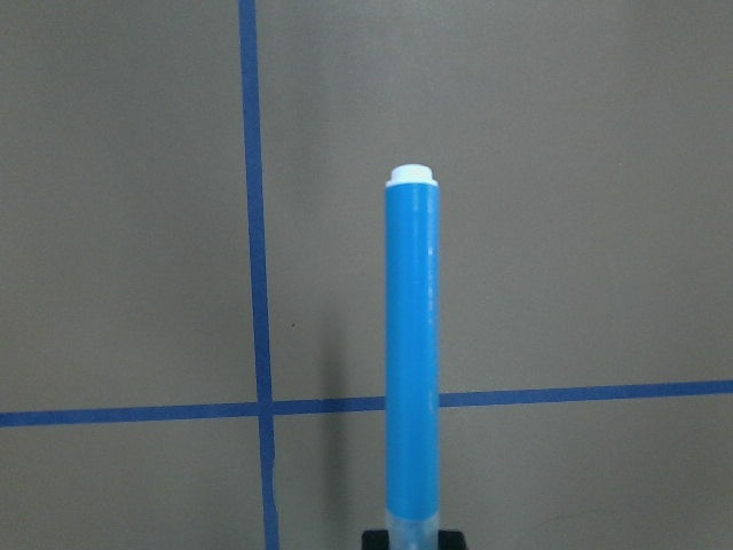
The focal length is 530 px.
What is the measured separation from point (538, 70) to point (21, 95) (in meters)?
0.320

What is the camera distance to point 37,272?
1.100ft

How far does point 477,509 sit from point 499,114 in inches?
10.79

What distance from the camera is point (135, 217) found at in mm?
334

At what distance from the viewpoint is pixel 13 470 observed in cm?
35.3

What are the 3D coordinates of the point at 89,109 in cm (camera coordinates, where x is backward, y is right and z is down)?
(-32.3, -16.9, -10.0)

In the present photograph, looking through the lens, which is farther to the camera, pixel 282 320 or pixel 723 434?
pixel 723 434

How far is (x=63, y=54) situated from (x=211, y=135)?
0.098 meters

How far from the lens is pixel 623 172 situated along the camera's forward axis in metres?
0.348

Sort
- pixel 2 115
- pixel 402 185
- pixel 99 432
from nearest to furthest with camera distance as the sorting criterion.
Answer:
1. pixel 402 185
2. pixel 2 115
3. pixel 99 432

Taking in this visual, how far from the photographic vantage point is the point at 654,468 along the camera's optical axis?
1.252ft

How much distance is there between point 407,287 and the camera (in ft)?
0.442

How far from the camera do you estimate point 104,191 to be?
0.331 metres

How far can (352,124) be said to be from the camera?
0.333 metres

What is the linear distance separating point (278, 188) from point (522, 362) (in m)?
0.202

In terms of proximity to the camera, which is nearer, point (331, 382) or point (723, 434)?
point (331, 382)

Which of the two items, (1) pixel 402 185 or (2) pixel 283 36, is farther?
(2) pixel 283 36

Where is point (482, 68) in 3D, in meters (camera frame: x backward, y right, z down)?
(-0.333, 0.073, -0.129)

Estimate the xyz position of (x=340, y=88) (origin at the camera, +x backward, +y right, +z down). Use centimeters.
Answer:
(-33.0, -1.6, -11.5)

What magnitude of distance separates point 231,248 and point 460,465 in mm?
218

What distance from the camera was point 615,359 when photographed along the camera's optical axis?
36.7cm

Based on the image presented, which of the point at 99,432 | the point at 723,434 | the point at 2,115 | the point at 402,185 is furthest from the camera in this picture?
the point at 723,434

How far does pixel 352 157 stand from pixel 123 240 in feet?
0.507
